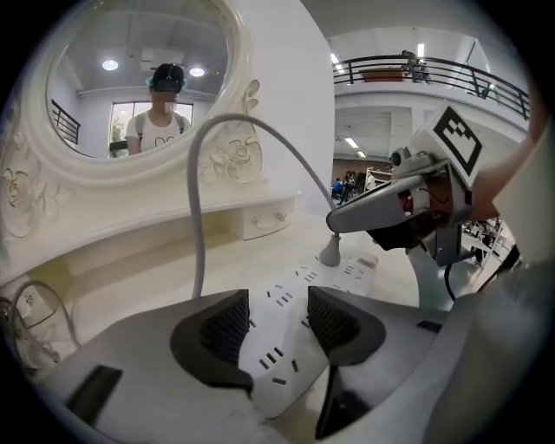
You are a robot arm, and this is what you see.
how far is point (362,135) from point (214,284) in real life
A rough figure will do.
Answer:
519 cm
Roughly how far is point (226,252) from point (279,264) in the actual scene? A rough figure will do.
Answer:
10 cm
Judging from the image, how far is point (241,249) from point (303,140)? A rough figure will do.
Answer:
54 cm
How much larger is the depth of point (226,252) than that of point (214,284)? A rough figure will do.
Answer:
7 cm
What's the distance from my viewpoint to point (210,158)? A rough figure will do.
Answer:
26 cm
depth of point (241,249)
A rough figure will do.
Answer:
24 cm
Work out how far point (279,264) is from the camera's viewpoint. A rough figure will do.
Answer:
20 cm
